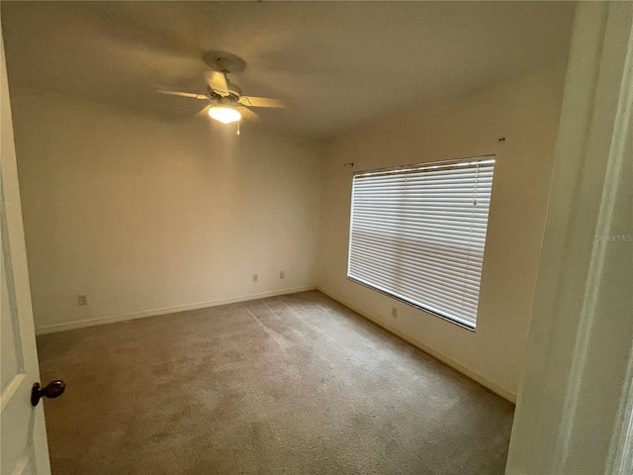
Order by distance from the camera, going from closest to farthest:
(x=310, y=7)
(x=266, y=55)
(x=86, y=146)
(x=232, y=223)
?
1. (x=310, y=7)
2. (x=266, y=55)
3. (x=86, y=146)
4. (x=232, y=223)

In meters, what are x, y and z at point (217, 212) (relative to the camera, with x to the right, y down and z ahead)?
(-1.34, -0.34, 3.66)

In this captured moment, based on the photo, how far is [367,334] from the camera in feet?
10.1

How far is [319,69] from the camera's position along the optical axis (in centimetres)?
204

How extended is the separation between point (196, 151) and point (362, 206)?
7.36 feet

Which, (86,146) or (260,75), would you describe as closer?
(260,75)

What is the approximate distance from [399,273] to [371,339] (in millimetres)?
796

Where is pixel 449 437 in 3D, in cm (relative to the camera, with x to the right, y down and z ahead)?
(86, 130, 176)

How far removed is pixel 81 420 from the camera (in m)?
1.80

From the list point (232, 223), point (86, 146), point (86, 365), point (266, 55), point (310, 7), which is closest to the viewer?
point (310, 7)

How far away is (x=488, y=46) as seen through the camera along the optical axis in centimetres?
167

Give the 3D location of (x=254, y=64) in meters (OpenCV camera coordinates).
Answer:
(-0.46, -1.28, 2.01)

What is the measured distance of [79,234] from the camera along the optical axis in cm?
295

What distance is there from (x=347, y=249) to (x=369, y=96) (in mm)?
2037

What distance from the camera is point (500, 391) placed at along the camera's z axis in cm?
218

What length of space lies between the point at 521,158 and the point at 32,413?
9.40 feet

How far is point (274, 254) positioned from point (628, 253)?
3978mm

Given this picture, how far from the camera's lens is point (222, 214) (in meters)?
3.70

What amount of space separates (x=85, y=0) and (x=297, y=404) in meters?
2.78

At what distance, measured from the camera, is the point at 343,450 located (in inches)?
64.6

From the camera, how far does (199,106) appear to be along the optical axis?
296 centimetres

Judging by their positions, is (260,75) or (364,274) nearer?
(260,75)
